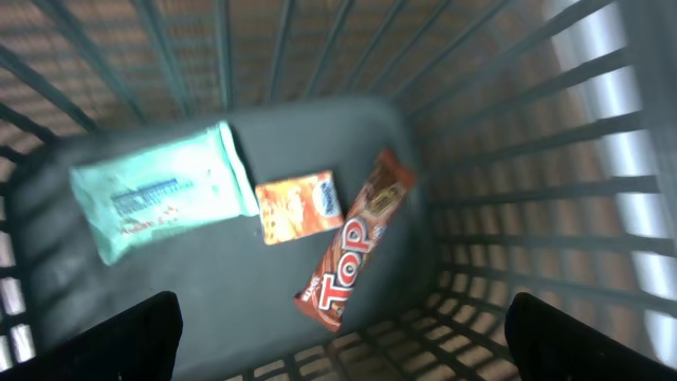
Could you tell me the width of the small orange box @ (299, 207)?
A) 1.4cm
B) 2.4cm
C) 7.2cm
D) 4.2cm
C) 7.2cm
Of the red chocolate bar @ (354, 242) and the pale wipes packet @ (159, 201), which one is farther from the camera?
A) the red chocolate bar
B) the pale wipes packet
A) the red chocolate bar
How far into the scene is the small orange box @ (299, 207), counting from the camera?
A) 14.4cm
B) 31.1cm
B) 31.1cm
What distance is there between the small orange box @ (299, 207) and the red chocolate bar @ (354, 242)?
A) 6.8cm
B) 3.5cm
A) 6.8cm
